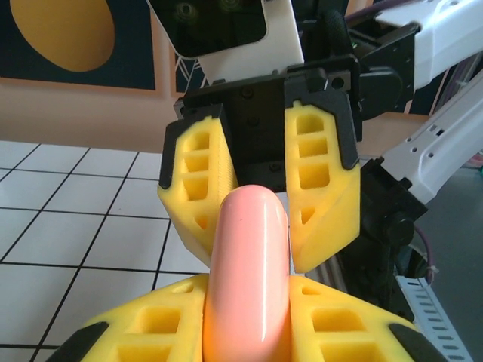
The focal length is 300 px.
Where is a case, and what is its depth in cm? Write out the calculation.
Location: (245, 272)
Opposite edges: (210, 273), (289, 273)
Apparent size = 289 − 210 = 79 px
True size ≈ 2.0 cm
Distance = focal length × true size / apparent size = 300 × 2.0 / 79 = 7.6 cm
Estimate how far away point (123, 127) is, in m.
0.657
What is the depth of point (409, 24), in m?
0.220
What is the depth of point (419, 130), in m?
0.340
